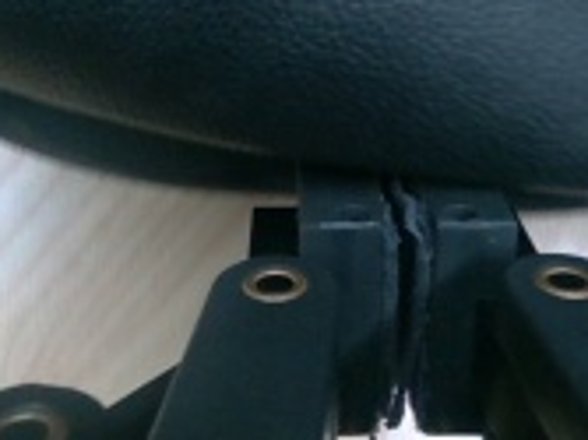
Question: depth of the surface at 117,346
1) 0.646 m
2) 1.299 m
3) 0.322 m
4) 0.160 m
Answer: 4

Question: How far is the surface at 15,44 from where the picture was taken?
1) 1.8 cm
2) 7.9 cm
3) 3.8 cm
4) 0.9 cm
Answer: 2

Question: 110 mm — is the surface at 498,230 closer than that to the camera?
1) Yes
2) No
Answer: 1

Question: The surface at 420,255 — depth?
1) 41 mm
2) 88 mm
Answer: 2

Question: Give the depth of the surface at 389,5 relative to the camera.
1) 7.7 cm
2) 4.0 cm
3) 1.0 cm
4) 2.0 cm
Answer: 1

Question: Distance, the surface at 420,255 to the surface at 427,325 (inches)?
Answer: 0.3 in

